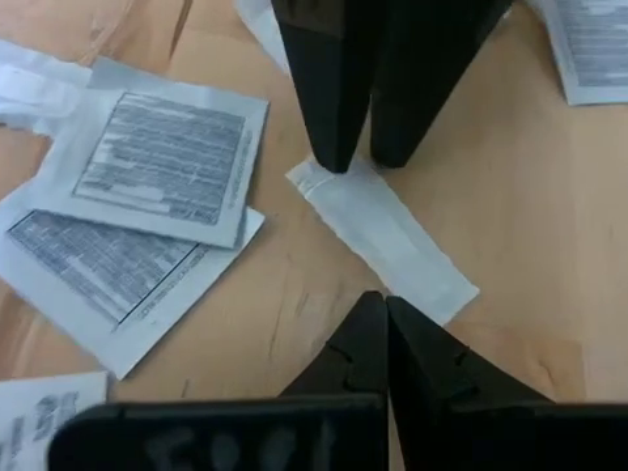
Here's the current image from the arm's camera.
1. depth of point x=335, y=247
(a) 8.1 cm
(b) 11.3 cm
(b) 11.3 cm
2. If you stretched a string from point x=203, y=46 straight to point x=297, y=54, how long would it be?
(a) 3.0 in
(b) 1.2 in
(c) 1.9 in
(c) 1.9 in
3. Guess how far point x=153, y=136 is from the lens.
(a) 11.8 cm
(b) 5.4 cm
(a) 11.8 cm
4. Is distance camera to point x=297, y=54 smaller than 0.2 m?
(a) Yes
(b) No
(a) Yes
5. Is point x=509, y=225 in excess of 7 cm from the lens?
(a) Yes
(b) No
(a) Yes
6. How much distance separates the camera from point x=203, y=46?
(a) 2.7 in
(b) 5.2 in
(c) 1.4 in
(b) 5.2 in
